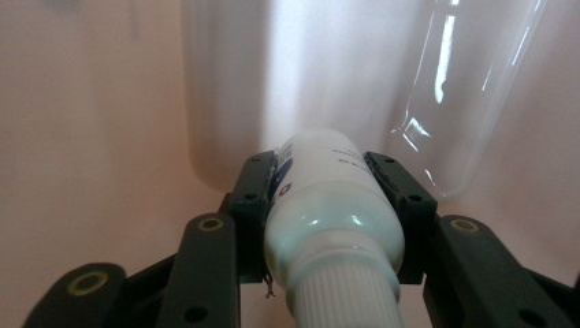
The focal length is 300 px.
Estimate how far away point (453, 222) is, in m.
0.07
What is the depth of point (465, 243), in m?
0.06
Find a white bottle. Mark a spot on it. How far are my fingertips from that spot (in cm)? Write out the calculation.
Where the fingertips would meet: pixel (313, 181), depth ≈ 11.2 cm
White bottle: pixel (335, 242), depth ≈ 6.1 cm
Forward = object depth − fingertip depth = 6.1 − 11.2 = -5.1 cm
Right of the fingertips ≈ 0.1 cm
Down from the fingertips ≈ 1.0 cm
Straight-line distance = √(forward² + right² + down²) = √((-5.1)² + 0.1² + 1.0²) = 5.2 cm
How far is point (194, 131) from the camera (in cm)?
14.3
